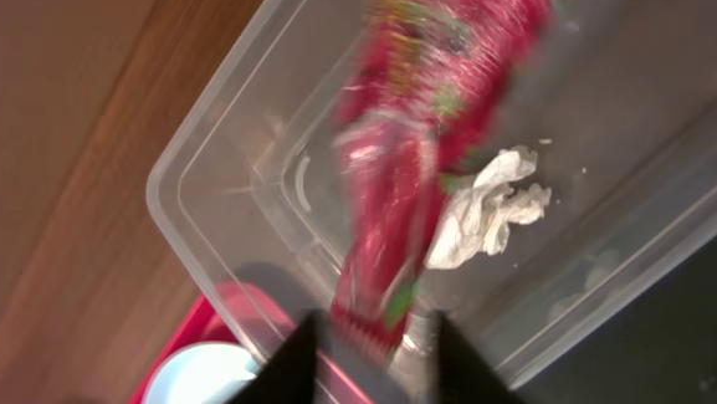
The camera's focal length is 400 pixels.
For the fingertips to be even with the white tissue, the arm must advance 12.7 cm.
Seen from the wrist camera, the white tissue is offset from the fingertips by 6.0 cm to the right.
